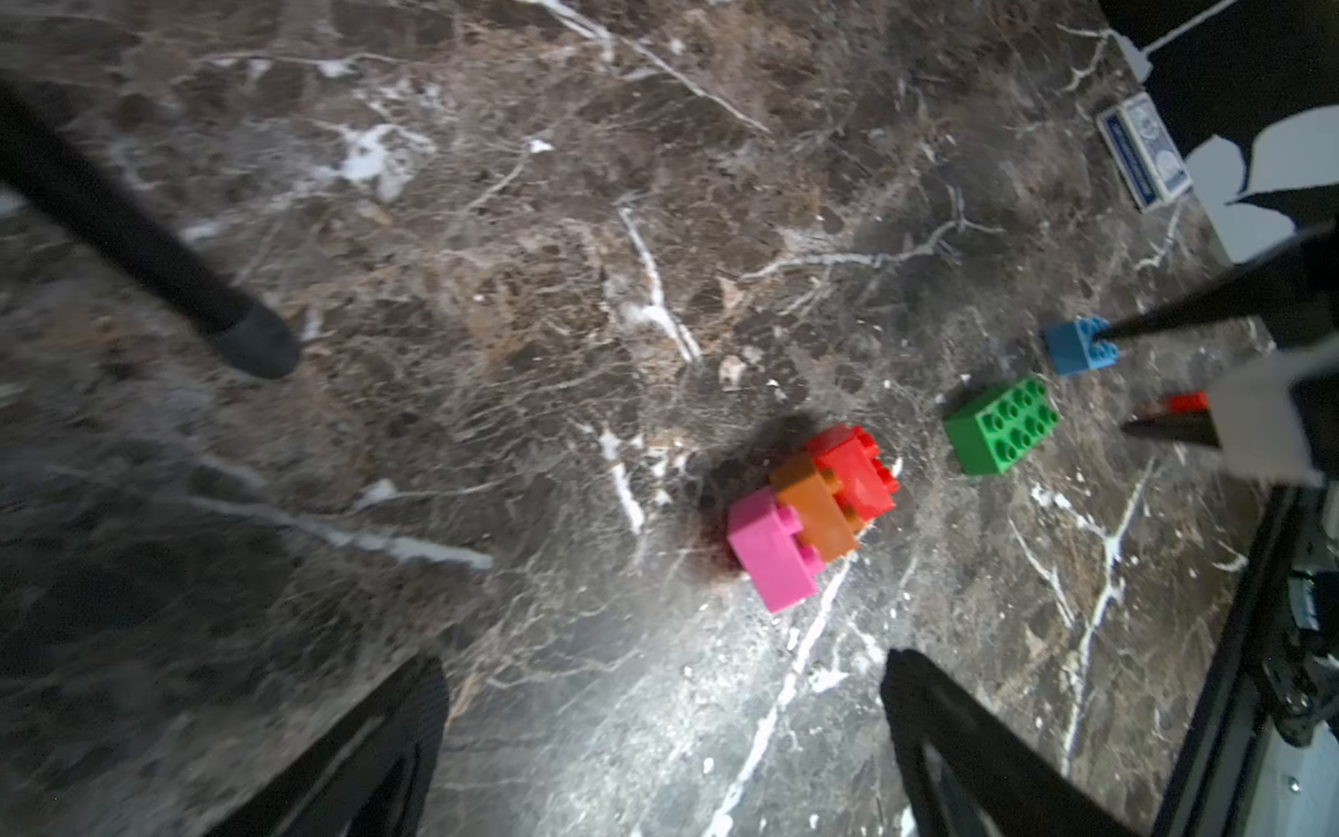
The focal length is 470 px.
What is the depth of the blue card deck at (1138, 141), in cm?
39.0
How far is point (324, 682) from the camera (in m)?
0.136
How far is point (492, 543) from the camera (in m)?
0.161
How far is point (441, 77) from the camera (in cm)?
18.8
